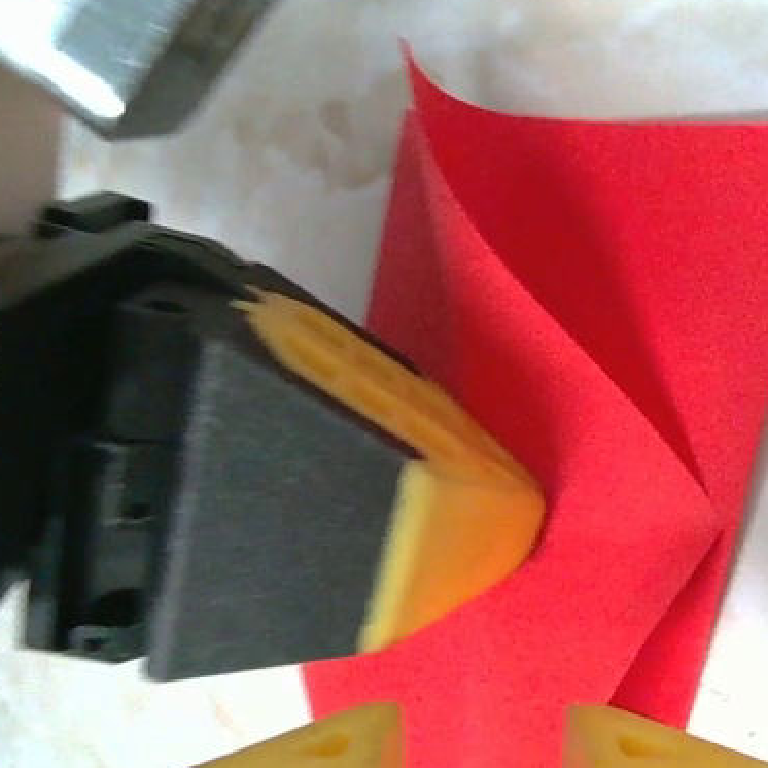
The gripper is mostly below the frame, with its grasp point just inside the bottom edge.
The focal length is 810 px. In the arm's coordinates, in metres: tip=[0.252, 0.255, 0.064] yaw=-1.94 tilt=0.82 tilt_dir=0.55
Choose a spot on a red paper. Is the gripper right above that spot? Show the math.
Red paper: at (587, 276)
Spot straight below the gripper: (690, 655)
Error right in the picture ~ -0.020 m
Error up in the picture ~ 0.064 m
Picture right, in the arm's axes = (cos(yaw), sin(yaw)) = (cos(-1.94), sin(-1.94)) = (-0.361, -0.933)
Picture up, in the arm's axes = (-sin(yaw), cos(yaw)) = (0.933, -0.361)
Move = error right * picture right + error up * picture up = -0.020 * (-0.361, -0.933) + 0.064 * (0.933, -0.361) = (0.067, -0.004) m
Goal = tip + move = (0.252, 0.255) + (0.067, -0.004) = (0.319, 0.251) m
Length of the move = sqrt(0.067**2 + (-0.004)**2) = 0.067 m
Lined up (within 0.02 m)? 0.067 >= 0.02, so no
